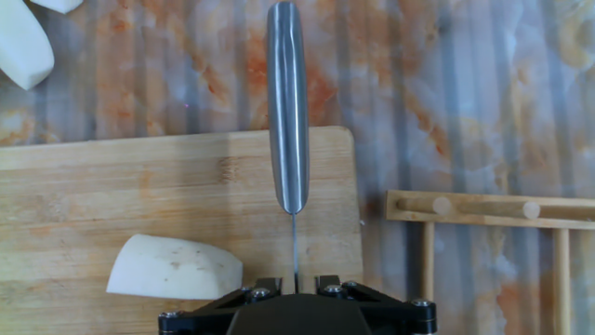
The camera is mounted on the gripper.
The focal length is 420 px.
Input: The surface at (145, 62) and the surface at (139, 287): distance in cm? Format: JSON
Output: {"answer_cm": 17.5}
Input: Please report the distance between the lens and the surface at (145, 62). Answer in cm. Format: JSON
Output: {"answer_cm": 33.4}
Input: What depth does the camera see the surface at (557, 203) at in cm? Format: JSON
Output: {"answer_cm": 29.9}
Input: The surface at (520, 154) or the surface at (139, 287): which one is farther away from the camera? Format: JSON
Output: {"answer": "surface at (520, 154)"}
